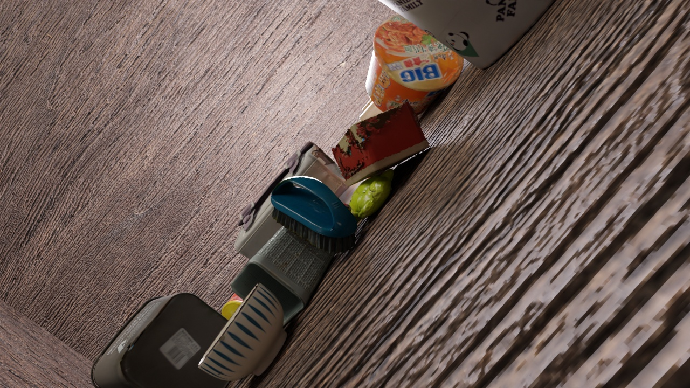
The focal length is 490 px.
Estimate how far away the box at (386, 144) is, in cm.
65.3
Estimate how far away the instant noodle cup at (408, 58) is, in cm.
83.0
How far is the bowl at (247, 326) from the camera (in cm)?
58.2
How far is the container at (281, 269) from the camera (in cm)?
66.4
